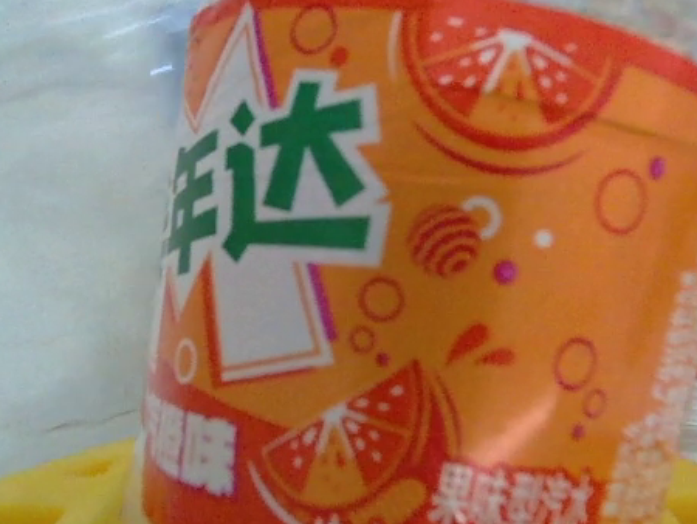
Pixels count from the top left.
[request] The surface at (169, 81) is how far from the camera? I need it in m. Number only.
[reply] 0.233
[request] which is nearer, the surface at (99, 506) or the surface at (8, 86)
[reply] surface at (99, 506)
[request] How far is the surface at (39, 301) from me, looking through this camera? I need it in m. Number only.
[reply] 0.197
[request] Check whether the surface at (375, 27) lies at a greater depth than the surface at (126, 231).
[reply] Nope
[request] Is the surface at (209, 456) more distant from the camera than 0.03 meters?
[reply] Yep
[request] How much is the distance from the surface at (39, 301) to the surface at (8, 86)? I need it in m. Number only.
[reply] 0.077
